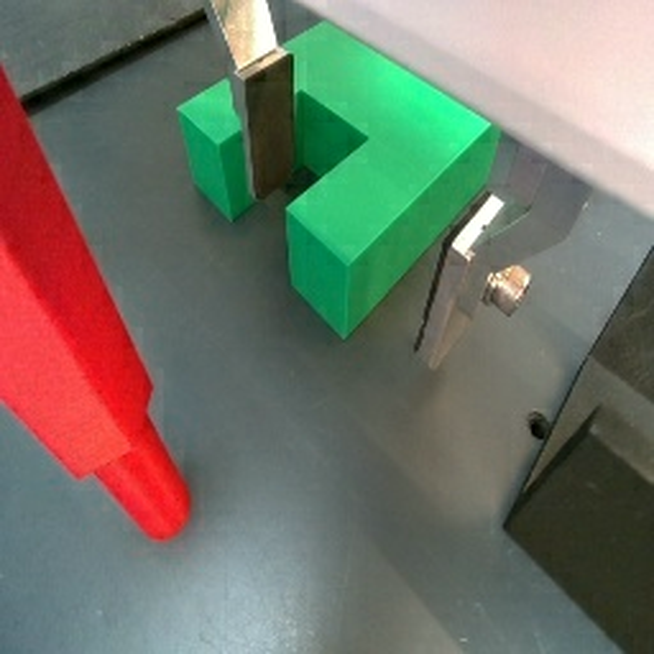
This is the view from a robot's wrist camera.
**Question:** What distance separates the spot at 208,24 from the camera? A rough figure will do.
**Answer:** 27 centimetres

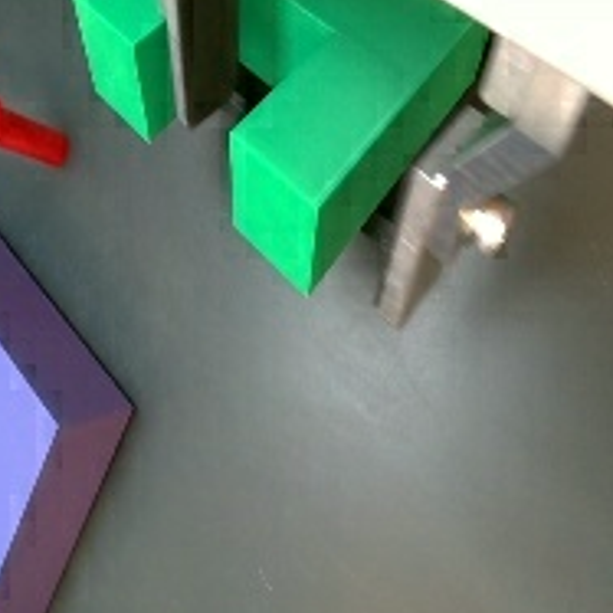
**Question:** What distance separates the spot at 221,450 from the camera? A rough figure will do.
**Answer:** 24 centimetres

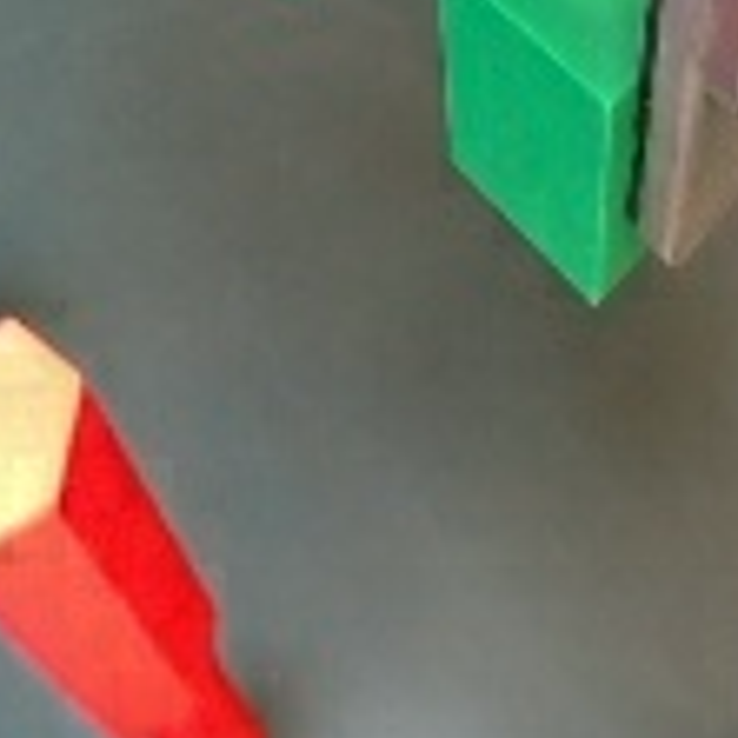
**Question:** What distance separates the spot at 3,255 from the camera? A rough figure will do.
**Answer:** 26 centimetres

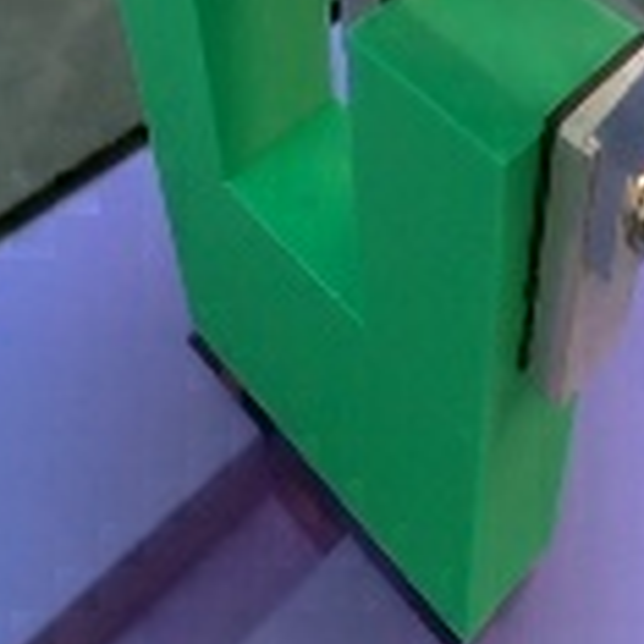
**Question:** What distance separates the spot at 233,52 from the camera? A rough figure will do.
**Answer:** 17 centimetres

